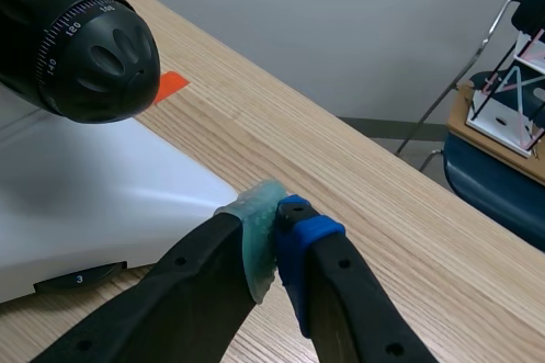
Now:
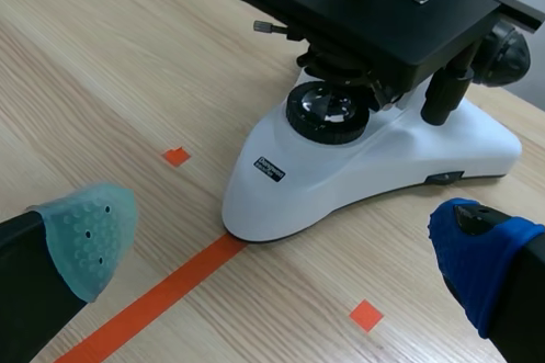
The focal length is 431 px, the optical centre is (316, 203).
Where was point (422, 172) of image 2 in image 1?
[1, 285]
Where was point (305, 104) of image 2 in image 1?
out of view
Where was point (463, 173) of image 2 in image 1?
[125, 265]
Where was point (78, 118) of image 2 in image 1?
out of view
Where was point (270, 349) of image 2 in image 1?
out of view
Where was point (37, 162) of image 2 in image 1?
out of view
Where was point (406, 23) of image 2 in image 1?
out of view
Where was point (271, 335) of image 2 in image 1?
out of view
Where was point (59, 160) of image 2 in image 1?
out of view
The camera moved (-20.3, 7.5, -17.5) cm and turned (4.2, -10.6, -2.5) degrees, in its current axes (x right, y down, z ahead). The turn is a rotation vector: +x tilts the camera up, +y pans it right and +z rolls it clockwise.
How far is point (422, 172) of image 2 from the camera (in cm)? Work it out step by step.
Match in image 1: (1, 285)
Lens distortion: small
With the camera's turn undone = (1, 285) rotated by (-4.2, 10.6, 2.5) degrees = (103, 297)
Disparity in x = 103 - 422 = -319 px
Pixels from centre = 103 - 316 = -213 px
Depth = (focal length × move right - pixels from centre × move ahead) / disparity = (431 × (-20.3) - (-213) × (-17.5)) / (-319) = (-8749.3 - 3727.5) / (-319) = -12476.8 / (-319) = 39.1 cm
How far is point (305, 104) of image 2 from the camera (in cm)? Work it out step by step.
Match in image 1: out of view, so can't triangulate
Depth by eye ≈ 32.3 cm
